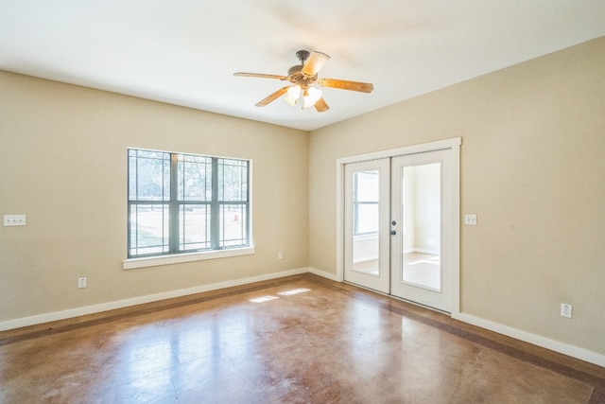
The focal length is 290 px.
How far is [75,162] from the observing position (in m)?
3.52

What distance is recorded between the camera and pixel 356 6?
2111 millimetres

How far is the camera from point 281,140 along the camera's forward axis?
17.7ft

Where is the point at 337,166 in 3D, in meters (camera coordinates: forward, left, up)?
(5.13, -0.62, 0.63)

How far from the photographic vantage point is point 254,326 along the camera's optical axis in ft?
10.7

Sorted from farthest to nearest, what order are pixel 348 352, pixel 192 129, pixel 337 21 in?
pixel 192 129 → pixel 348 352 → pixel 337 21

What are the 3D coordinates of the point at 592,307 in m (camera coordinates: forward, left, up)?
(2.55, -2.58, -0.93)

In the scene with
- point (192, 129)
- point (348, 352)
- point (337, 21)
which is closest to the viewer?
point (337, 21)

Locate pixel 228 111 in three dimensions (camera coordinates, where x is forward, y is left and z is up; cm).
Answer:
(452, 117, 144)

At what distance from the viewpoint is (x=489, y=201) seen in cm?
320

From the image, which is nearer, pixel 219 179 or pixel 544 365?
pixel 544 365

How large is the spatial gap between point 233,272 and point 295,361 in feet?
8.24

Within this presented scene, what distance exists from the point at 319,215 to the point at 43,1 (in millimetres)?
4457

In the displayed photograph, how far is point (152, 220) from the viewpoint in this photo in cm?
416

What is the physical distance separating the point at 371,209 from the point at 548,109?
2.47 metres

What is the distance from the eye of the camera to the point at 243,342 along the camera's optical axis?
2.89m

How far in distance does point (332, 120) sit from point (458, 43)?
2.58 meters

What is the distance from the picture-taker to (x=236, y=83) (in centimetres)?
346

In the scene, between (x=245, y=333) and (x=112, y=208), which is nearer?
(x=245, y=333)

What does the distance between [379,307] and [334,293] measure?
786 millimetres

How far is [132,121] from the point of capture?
3.89 metres

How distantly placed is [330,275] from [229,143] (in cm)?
296

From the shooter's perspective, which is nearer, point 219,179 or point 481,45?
point 481,45
